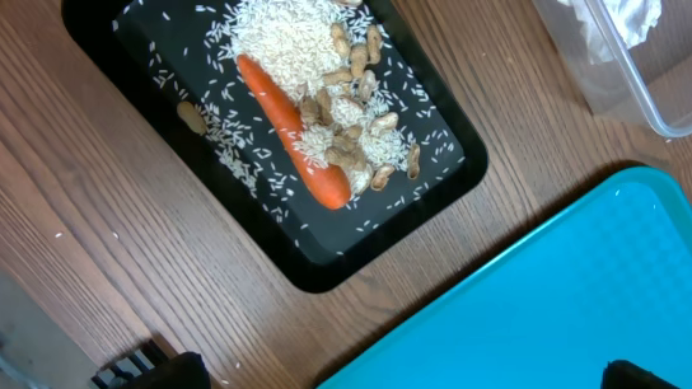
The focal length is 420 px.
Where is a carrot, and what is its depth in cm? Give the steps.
Position in the image: (326, 182)
Edges: (236, 61), (344, 204)
Span in pixels = sqrt((344 - 236)**2 + (204 - 61)**2) = 179 px
Physical span ~ 13.5 cm
Distance from the camera = focal length * physical span / span in pixels = 420 * 13.5 / 179 = 31.7 cm
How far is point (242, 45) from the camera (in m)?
0.309
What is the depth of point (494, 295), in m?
0.391
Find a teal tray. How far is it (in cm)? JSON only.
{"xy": [609, 290], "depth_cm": 39.9}
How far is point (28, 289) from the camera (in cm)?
35.4
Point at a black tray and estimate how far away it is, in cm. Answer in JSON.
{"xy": [321, 242], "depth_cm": 36.3}
